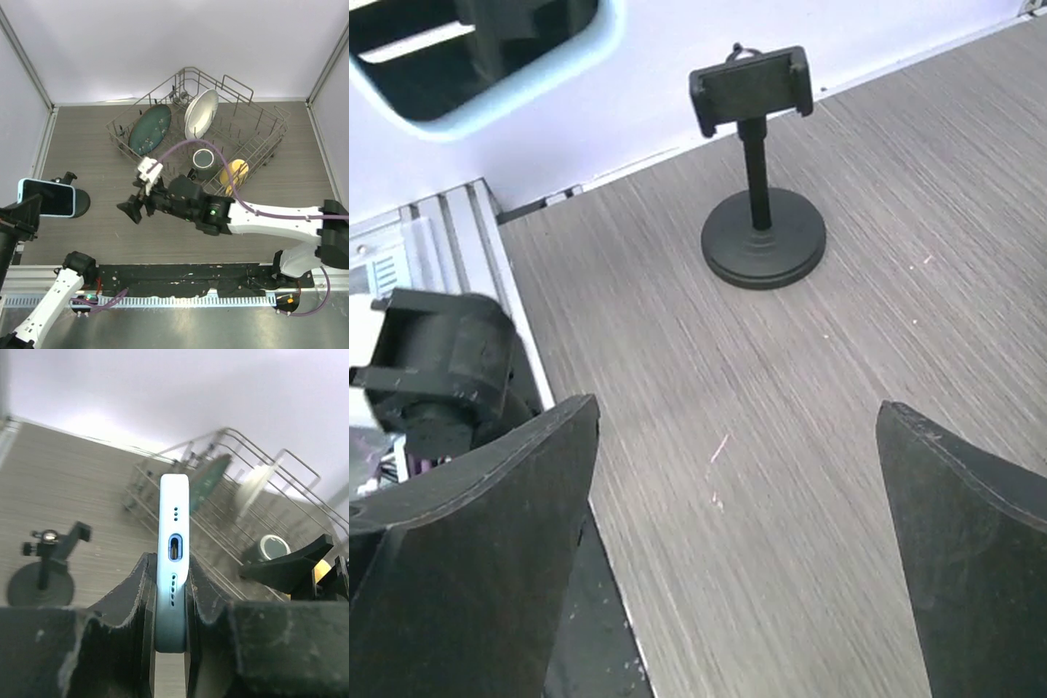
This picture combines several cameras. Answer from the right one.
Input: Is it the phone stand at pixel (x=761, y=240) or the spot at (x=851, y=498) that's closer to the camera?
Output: The spot at (x=851, y=498)
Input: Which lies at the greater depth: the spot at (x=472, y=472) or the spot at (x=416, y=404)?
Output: The spot at (x=416, y=404)
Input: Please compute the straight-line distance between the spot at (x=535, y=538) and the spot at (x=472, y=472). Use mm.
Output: 22 millimeters
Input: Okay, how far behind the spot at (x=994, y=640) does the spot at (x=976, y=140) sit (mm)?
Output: 465 millimeters
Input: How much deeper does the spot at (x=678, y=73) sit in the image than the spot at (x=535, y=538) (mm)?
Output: 502 millimeters
